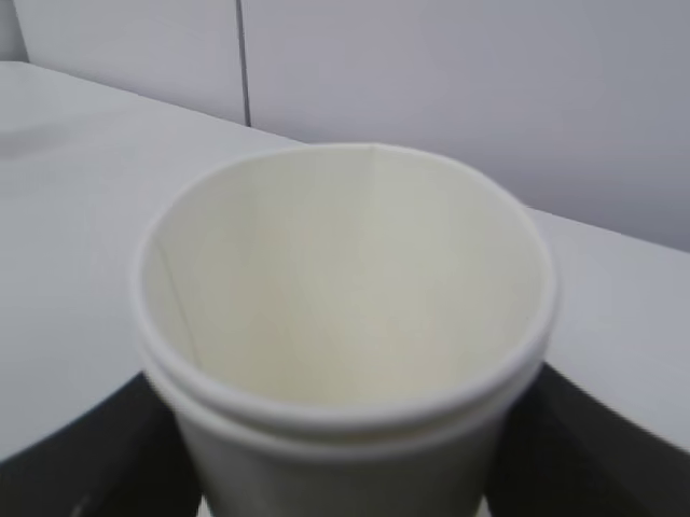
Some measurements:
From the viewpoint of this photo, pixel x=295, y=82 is 39.8cm away.
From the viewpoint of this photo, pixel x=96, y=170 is 35.0cm away.
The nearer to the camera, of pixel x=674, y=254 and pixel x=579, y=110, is pixel x=674, y=254.
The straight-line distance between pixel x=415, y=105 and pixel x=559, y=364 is 20.9cm.
